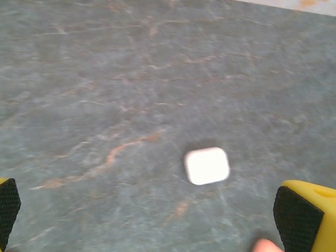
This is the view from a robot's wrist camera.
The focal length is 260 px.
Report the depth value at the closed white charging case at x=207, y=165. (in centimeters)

34.4

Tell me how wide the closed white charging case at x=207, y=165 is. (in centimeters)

6.0

